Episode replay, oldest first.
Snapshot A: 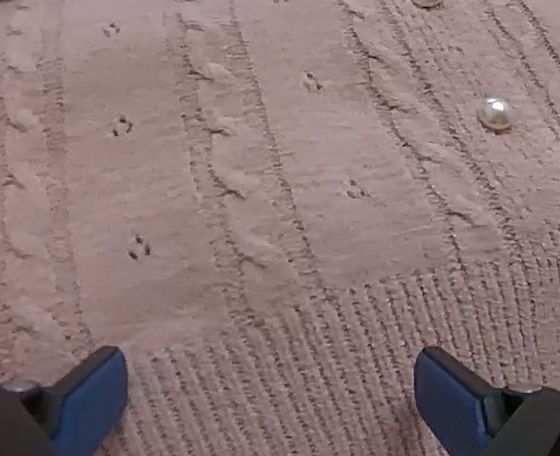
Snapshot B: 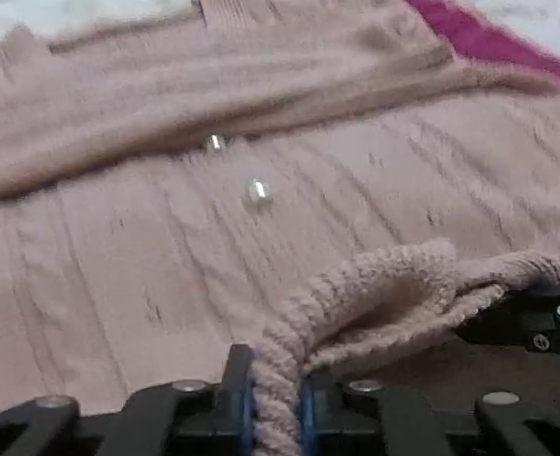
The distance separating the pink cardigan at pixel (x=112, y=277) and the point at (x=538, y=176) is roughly 0.22 meters.
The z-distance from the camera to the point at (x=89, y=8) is 0.51 meters.
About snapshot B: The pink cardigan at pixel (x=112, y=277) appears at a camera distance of 0.24 meters.
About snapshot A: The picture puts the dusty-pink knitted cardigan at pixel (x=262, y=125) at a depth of 0.21 meters.
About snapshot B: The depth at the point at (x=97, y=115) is 0.34 meters.
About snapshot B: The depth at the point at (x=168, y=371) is 0.21 meters.
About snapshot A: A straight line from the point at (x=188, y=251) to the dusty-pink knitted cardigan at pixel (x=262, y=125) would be 0.05 meters long.
